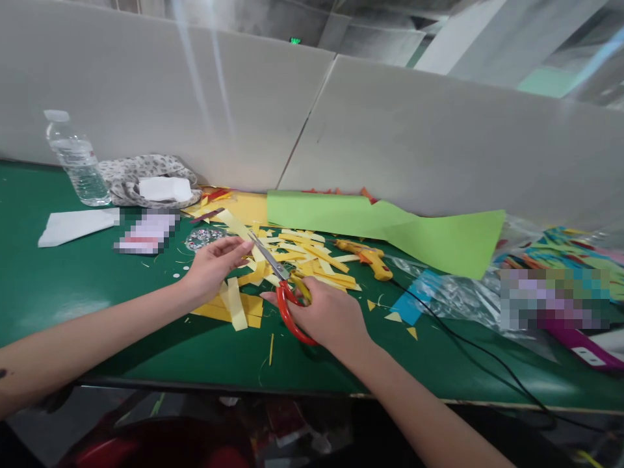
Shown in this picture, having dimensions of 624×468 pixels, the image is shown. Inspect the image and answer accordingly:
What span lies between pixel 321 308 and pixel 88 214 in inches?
19.34

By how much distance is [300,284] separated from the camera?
294 mm

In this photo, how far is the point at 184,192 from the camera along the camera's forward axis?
433 millimetres

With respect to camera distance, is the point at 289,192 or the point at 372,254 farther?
the point at 289,192

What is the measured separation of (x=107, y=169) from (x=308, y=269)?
567 mm

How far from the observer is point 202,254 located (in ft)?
0.809

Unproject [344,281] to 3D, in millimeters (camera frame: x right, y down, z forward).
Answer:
(52, 113, 413)

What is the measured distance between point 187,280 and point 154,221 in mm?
229

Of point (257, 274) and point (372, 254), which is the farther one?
point (372, 254)

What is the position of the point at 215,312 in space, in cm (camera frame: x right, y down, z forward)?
(-13.1, 14.7, 26.3)

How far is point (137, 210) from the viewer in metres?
0.366

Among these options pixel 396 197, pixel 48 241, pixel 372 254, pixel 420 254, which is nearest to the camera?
pixel 48 241

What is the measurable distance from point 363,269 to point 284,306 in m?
0.268

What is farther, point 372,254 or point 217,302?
point 372,254

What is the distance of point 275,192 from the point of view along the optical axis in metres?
0.632

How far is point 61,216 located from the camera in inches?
10.47

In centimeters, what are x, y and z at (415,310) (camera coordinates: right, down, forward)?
(16.4, 17.2, 43.7)

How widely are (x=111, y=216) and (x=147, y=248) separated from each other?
0.543 ft

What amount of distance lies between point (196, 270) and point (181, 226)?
0.215 metres

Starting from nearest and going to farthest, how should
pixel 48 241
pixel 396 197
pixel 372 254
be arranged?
pixel 48 241 → pixel 372 254 → pixel 396 197

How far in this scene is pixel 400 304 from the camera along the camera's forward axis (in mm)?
435

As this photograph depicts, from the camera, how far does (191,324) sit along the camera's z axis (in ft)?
0.777

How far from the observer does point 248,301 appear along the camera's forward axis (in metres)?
0.297
